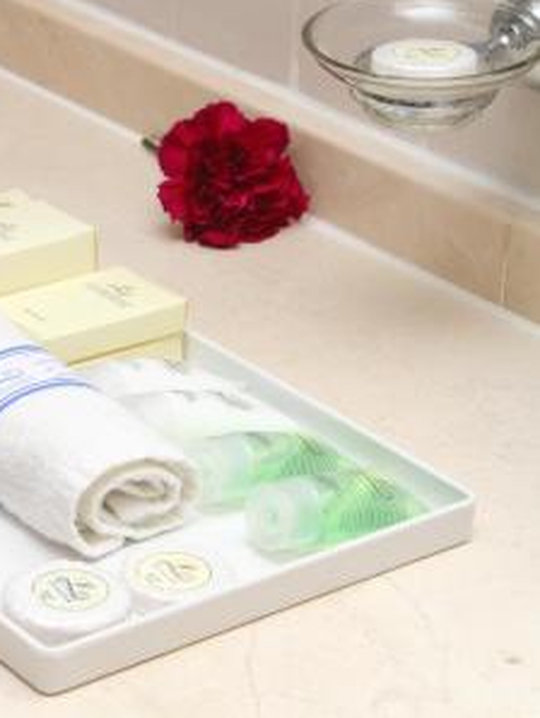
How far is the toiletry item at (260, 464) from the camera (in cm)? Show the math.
Edge pixels: (202, 502), (353, 462)
True size ≈ 6.2 cm
Size in pixels = √((353 - 202)² + (502 - 462)²) = 156 px
Focal length ≈ 3600 px
Depth = focal length × true size / size in pixels = 3600 × 6.2 / 156 = 143.1 cm
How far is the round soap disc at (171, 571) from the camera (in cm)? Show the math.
Edge pixels: (126, 582), (231, 571)
True size ≈ 4.1 cm
Size in pixels = √((231 - 126)² + (582 - 571)²) = 106 px
Depth = focal length × true size / size in pixels = 3600 × 4.1 / 106 = 139.2 cm
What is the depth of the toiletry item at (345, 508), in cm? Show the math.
Edge pixels: (248, 540), (416, 498)
True size ≈ 6.8 cm
Size in pixels = √((416 - 248)² + (540 - 498)²) = 173 px
Depth = focal length × true size / size in pixels = 3600 × 6.8 / 173 = 141.5 cm
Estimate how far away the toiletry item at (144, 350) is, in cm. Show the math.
Edge pixels: (73, 363), (184, 359)
True size ≈ 4.7 cm
Size in pixels = √((184 - 73)² + (363 - 359)²) = 111 px
Depth = focal length × true size / size in pixels = 3600 × 4.7 / 111 = 152.4 cm
